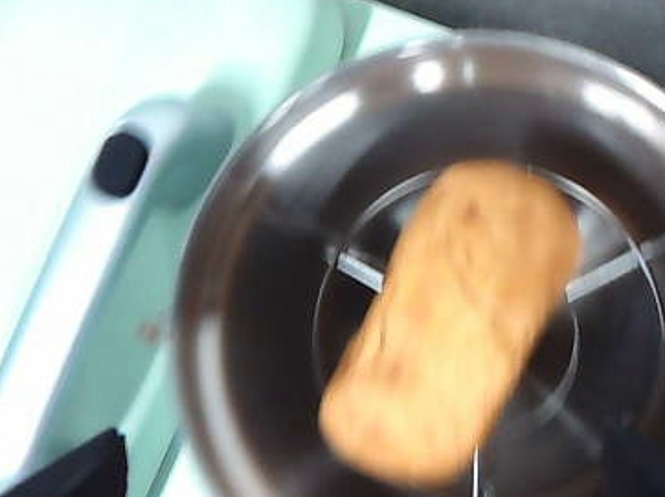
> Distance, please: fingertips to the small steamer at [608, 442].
35 mm
